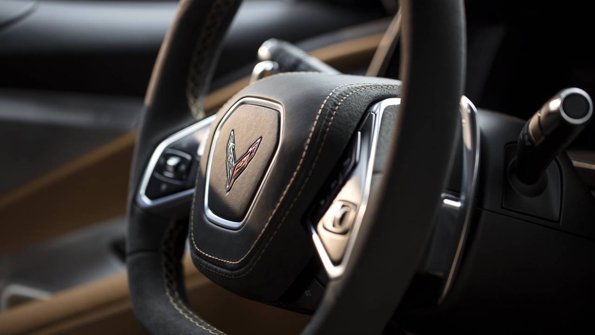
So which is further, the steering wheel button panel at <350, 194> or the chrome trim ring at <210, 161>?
The chrome trim ring
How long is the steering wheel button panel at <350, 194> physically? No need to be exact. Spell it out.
Four inches
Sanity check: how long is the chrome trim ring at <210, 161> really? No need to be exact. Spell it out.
Four inches
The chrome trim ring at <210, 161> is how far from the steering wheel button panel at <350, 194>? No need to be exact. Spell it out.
Six inches
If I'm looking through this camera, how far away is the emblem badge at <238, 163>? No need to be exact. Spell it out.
Twenty-three inches
